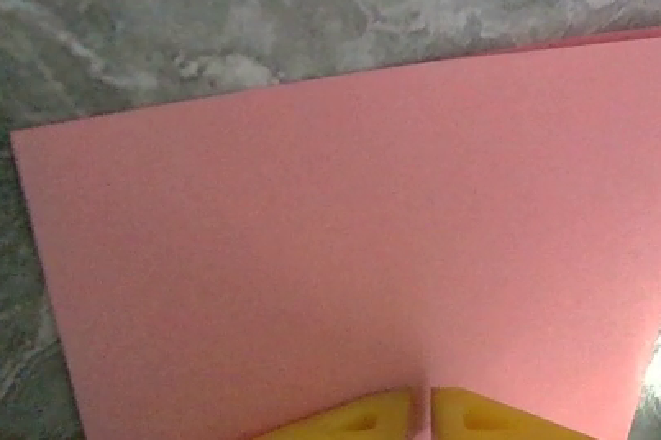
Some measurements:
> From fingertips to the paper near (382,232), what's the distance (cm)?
The paper near (382,232) is 3.3 centimetres away.
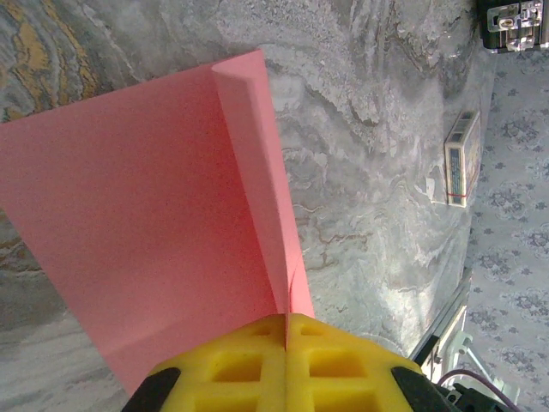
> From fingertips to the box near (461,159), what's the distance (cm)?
The box near (461,159) is 31.4 centimetres away.
